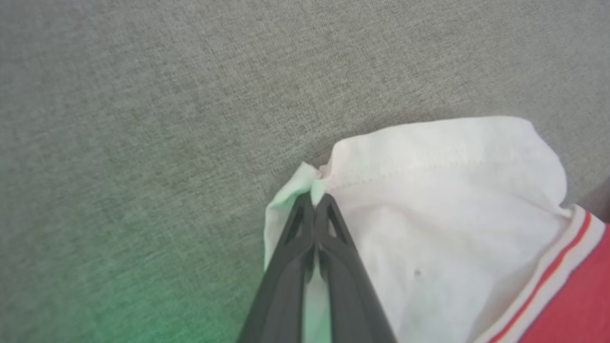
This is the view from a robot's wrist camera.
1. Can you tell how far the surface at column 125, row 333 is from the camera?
9.3 centimeters.
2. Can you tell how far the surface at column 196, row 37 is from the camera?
11.1 centimeters.
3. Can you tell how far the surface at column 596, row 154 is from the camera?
16.2 centimeters.
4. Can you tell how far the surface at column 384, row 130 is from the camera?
11.5 centimeters.
